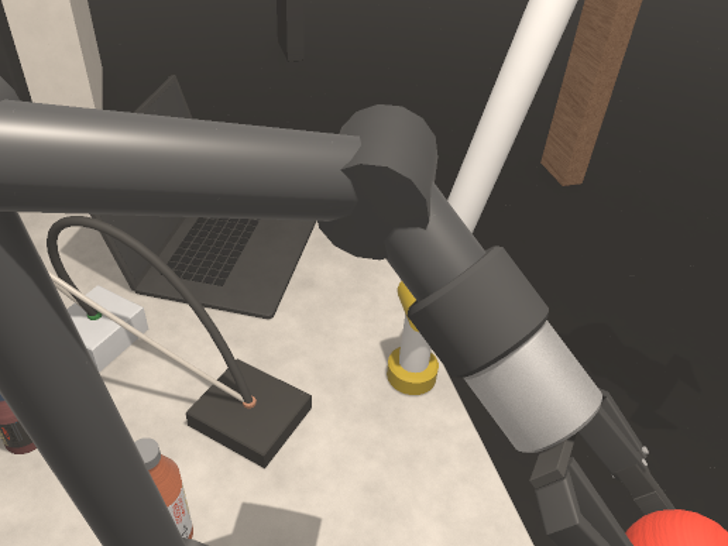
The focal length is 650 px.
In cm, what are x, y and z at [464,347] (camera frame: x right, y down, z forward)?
(5.4, 4.0, 35.2)

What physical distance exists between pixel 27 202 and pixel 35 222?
3.344 ft

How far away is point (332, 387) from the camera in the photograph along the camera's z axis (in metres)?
0.927

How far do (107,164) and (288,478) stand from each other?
61.5 cm

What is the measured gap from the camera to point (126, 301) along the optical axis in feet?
3.160

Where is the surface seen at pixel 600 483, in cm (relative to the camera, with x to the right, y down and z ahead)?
(60.4, 53.9, 169.3)

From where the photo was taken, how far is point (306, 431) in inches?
34.17

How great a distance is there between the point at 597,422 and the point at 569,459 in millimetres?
72

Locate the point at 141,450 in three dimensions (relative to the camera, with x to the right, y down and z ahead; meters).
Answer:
(-0.221, 0.177, 0.634)

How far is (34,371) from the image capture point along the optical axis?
31.7 cm

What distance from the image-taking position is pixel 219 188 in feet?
1.013

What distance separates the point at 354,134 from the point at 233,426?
560mm

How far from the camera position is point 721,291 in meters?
2.299

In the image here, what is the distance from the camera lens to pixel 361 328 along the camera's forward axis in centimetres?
102.0

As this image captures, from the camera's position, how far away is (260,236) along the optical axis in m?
1.163

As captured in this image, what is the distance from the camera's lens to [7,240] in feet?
0.929

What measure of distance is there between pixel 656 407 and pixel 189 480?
1.522 metres
